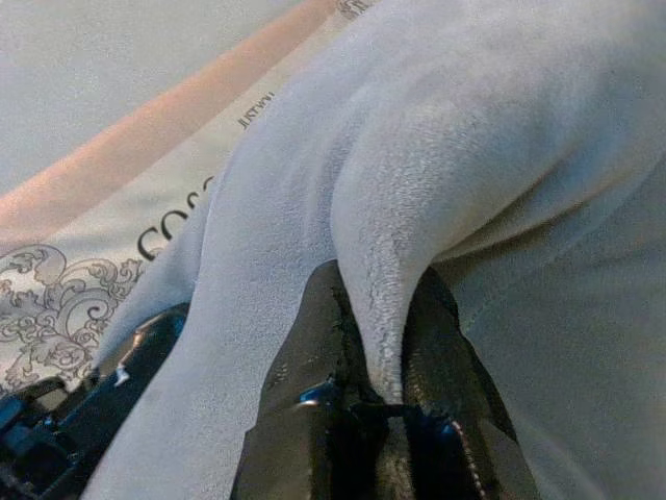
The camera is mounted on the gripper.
Query: Range to pixel (104, 239)?
a. 11 inches
b. 16 inches
c. 35 inches
d. 24 inches
Result: d.
Query: Range to pixel (555, 122)?
a. 13 inches
b. 27 inches
c. 6 inches
d. 3 inches
Result: d.
Query: Range to pixel (489, 173)? A rough figure will do.
Result: 3 inches
Query: Range to pixel (351, 260)?
a. 2 inches
b. 3 inches
c. 1 inch
d. 4 inches
Result: b.
